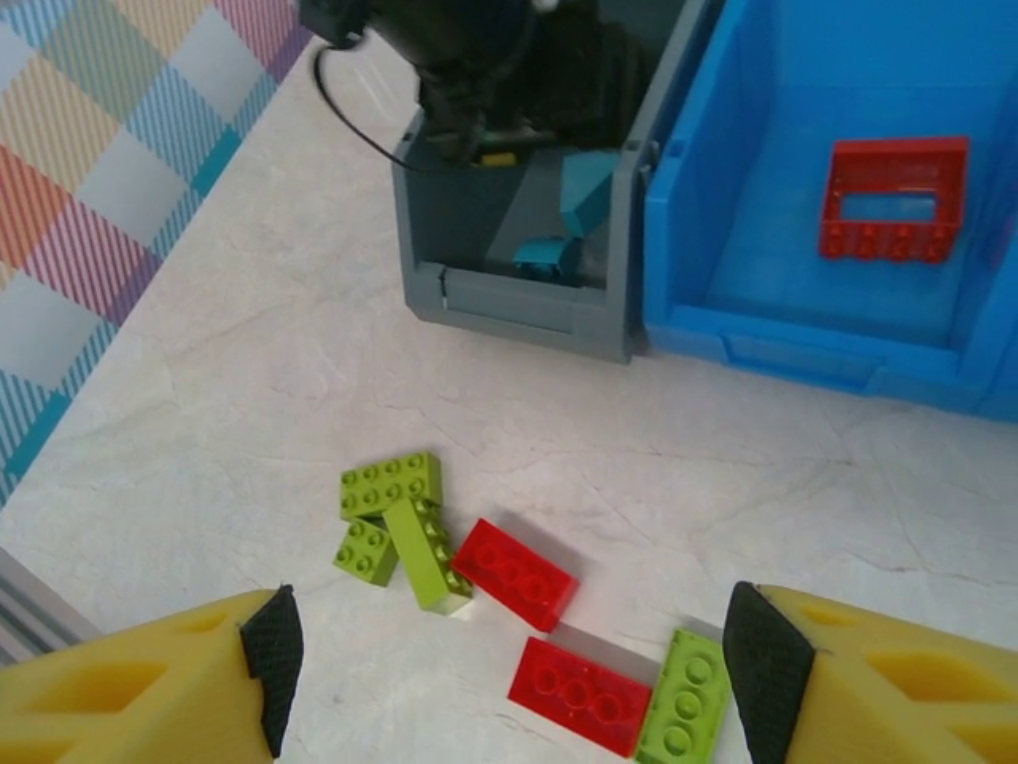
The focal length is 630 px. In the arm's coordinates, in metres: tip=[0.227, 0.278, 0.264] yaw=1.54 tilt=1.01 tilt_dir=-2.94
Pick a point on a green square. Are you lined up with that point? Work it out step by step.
Green square: pixel (694, 685)
Where the gripper would land, going straight down: (691, 691)
Gap right in the picture ~ 0.001 m
Gap up in the picture ~ 0.003 m
Picture right, in the arm's axes = (cos(yaw), sin(yaw)) = (cos(1.54), sin(1.54)) = (0.031, 1.000)
Picture up, in the arm's axes = (-sin(yaw), cos(yaw)) = (-1.000, 0.031)
Move = gap right * picture right + gap up * picture up = 0.001 * (0.031, 1.000) + 0.003 * (-1.000, 0.031) = (-0.003, 0.001) m
New position = tip + move = (0.227, 0.278) + (-0.003, 0.001) = (0.224, 0.279) m
Distance to move = sqrt((-0.003)**2 + 0.001**2) = 0.003 m
Lined up (within 0.02 m)? 0.003 < 0.02, so yes
